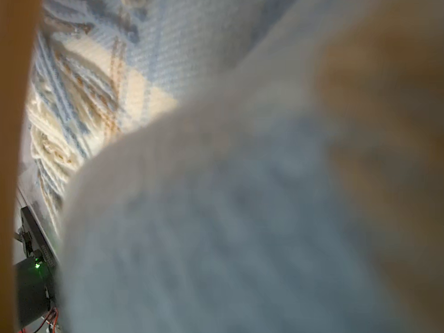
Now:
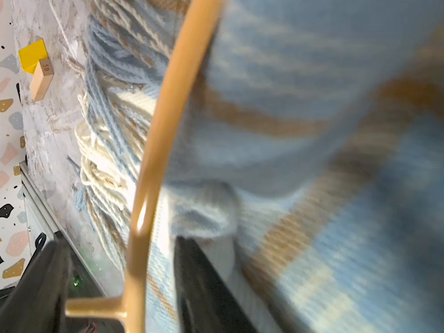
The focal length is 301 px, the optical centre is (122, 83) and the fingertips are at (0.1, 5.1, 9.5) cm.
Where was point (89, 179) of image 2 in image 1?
[38, 152]
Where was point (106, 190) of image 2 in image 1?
[55, 165]
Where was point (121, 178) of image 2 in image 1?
[71, 151]
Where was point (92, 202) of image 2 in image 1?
[43, 179]
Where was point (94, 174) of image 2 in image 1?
[44, 146]
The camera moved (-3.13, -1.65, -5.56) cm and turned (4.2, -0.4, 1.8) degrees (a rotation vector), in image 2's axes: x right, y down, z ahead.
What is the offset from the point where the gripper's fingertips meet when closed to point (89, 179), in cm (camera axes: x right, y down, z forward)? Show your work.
In image 1: (38, 152)
Lens distortion: small
Corrected for the turn = (38, 152) rotated by (-4.2, 0.4, -1.8) degrees = (41, 178)
Parallax in x = 41 − 89 = -48 px
Pixels from centre = 41 − 122 = -81 px
Depth = (focal length × move right − pixels from centre × move ahead) / parallax = (301 × (-3.13) − (-81) × (-5.56)) / (-48) = (-942.13 − 450.36) / (-48) = -1392.49 / (-48) = 29.0 cm
Right of the camera ≈ -3.2 cm
Down from the camera ≈ 8.6 cm
Offset = (right, down, depth) − fingertips = (-3.2, 8.6, 29.0) − (0.1, 5.1, 9.5) = (-3.3, 3.5, 19.5) cm
If I closed now, would that point be between the fingertips? no
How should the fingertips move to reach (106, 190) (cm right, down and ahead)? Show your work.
In image 1: (55, 165)
Lens distortion: small
Corrected for the turn = (55, 165) rotated by (-4.2, 0.4, -1.8) degrees = (59, 191)
Parallax in x = 59 − 106 = -47 px
Pixels from centre = 59 − 122 = -63 px
Depth = (focal length × move right − pixels from centre × move ahead) / parallax = (301 × (-3.13) − (-63) × (-5.56)) / (-47) = (-942.13 − 350.28) / (-47) = -1292.41 / (-47) = 27.5 cm
Right of the camera ≈ -1.5 cm
Down from the camera ≈ 9.1 cm
Offset = (right, down, depth) − fingertips = (-1.5, 9.1, 27.5) − (0.1, 5.1, 9.5) = (-1.6, 4.0, 18.0) cm
If I closed now, would that point be between the fingertips? no
